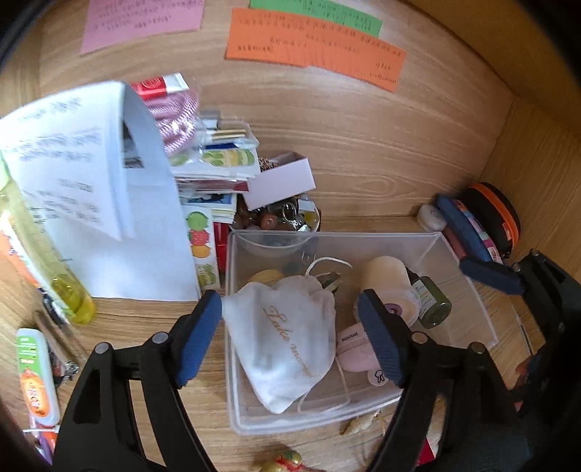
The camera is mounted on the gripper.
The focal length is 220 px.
Operator: What distance separates pixel (297, 234) from the camera (cm)? Number only.
Robot: 20.7
Operator: Estimate how far from the lens pixel (423, 204) is. [cm] Number only.
Robot: 38.4
Operator: What depth does the camera see pixel (400, 116) at (cm)? Number only.
Robot: 25.0
